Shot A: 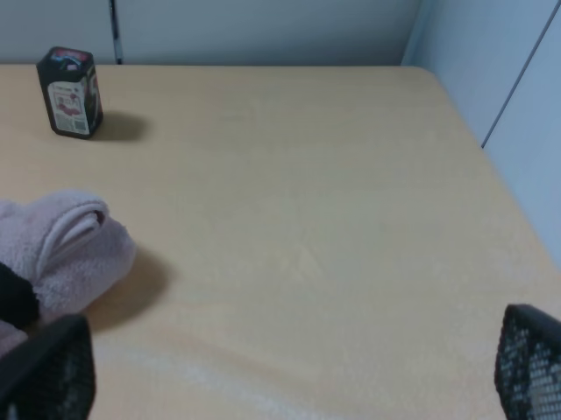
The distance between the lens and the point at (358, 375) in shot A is 0.406 m.
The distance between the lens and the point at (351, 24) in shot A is 0.715 m.
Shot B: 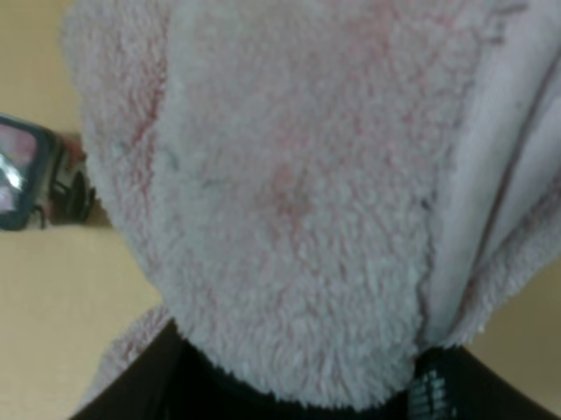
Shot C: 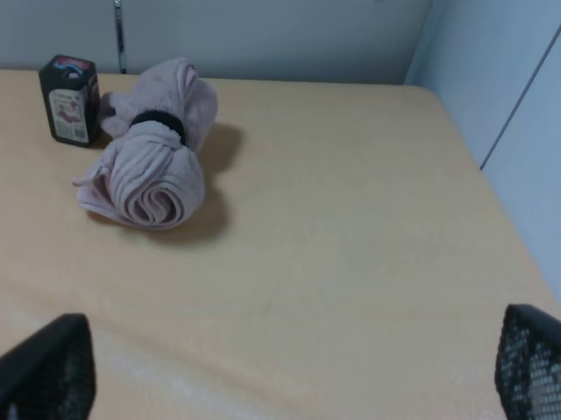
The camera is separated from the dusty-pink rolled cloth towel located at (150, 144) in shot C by 0.444 m.
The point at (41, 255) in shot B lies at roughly 0.282 m from the camera.
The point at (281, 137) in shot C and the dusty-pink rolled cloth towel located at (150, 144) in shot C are 0.204 m apart.
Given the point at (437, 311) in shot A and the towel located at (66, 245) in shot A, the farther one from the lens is the point at (437, 311) in shot A.
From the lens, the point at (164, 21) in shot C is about 0.644 m away.
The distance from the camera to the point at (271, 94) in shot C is 0.675 m.
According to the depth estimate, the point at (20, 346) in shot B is 0.278 m from the camera.
